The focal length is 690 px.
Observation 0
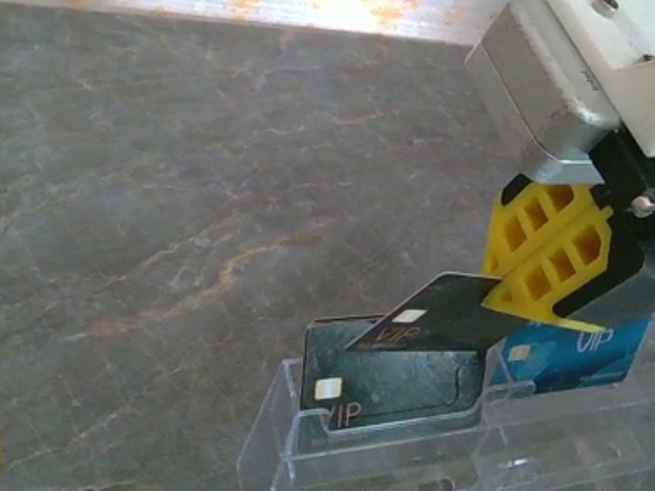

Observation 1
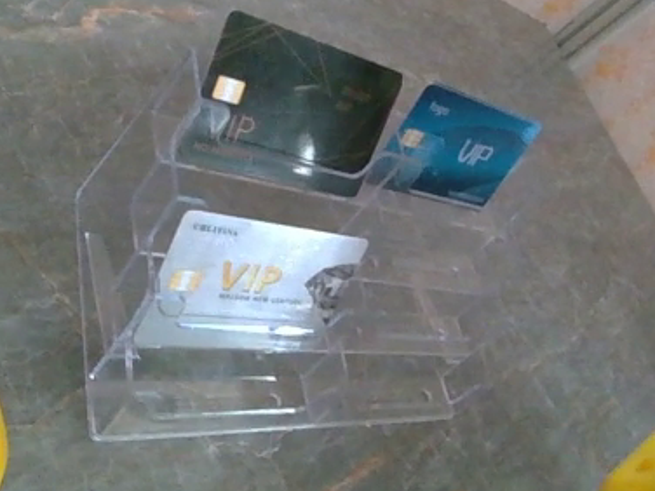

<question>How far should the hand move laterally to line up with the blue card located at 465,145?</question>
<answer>Right 61 millimetres</answer>
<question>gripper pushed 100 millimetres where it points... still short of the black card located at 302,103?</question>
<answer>Yes</answer>
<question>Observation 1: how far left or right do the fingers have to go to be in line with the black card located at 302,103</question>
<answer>Left 13 millimetres</answer>
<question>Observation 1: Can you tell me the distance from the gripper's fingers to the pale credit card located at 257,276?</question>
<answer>166 millimetres</answer>
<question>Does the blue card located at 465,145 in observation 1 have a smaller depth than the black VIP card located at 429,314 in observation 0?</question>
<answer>No</answer>
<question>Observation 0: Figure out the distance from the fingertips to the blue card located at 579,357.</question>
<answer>269 millimetres</answer>
